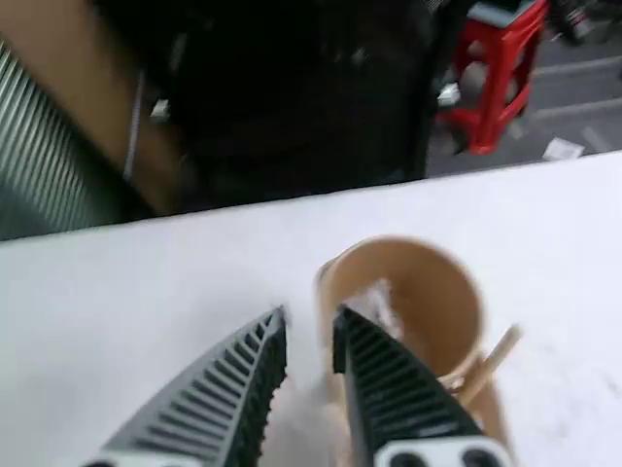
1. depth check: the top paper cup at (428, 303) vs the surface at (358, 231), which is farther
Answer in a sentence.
Comparing how far the top paper cup at (428, 303) and the surface at (358, 231) are from the camera, the farther is the surface at (358, 231).
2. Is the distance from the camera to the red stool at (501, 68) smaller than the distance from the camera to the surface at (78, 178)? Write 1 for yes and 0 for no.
0
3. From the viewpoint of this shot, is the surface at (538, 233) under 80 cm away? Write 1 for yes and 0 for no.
1
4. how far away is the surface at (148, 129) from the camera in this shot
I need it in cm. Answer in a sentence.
The distance between the lens and the surface at (148, 129) is 141.5 cm.
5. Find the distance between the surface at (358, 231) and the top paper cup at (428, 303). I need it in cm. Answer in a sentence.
The direct distance between the surface at (358, 231) and the top paper cup at (428, 303) works out to 20.6 cm.
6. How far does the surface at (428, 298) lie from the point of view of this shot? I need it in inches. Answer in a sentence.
The surface at (428, 298) has a depth from the camera of 10.1 in.
